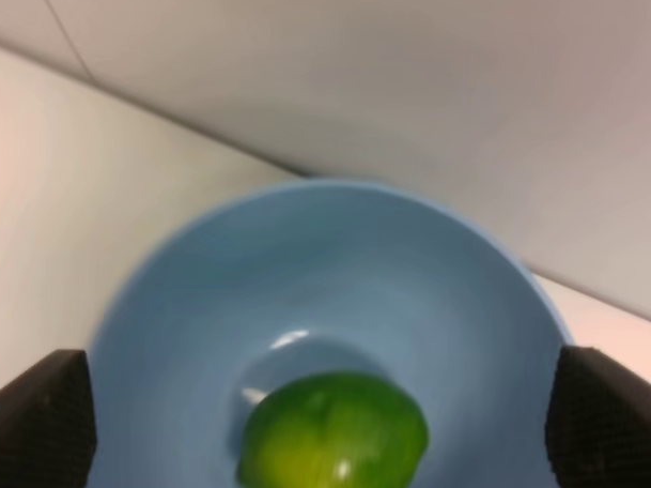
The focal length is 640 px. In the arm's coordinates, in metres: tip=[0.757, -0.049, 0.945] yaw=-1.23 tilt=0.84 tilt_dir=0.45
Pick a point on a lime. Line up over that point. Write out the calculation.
Lime: at (332, 431)
Spot straight below the gripper: (364, 473)
Offset right in the image: about -0.012 m
Offset up in the image: about 0.015 m
Image right, in the arm's axes = (cos(yaw), sin(yaw)) = (cos(-1.23), sin(-1.23)) = (0.334, -0.942)
Image up, in the arm's axes = (-sin(yaw), cos(yaw)) = (0.942, 0.334)
Move = offset right * image right + offset up * image up = -0.012 * (0.334, -0.942) + 0.015 * (0.942, 0.334) = (0.010, 0.016) m
Target = tip + move = (0.757, -0.049) + (0.010, 0.016) = (0.767, -0.033) m
Length of the move = sqrt(0.010^2 + 0.016^2) = 0.019 m
Lined up already (within 0.02 m)? 0.019 < 0.02, so yes
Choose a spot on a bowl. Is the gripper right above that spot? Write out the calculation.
Bowl: at (181, 298)
Spot straight below the gripper: (364, 473)
Offset right in the image: about -0.081 m
Offset up in the image: about 0.079 m
Image right, in the arm's axes = (cos(yaw), sin(yaw)) = (cos(-1.23), sin(-1.23)) = (0.334, -0.942)
Image up, in the arm's axes = (-sin(yaw), cos(yaw)) = (0.942, 0.334)
Move = offset right * image right + offset up * image up = -0.081 * (0.334, -0.942) + 0.079 * (0.942, 0.334) = (0.047, 0.103) m
Target = tip + move = (0.757, -0.049) + (0.047, 0.103) = (0.804, 0.054) m
Length of the move = sqrt(0.047^2 + 0.103^2) = 0.113 m
Lined up (within 0.02 m)? 0.113 >= 0.02, so no
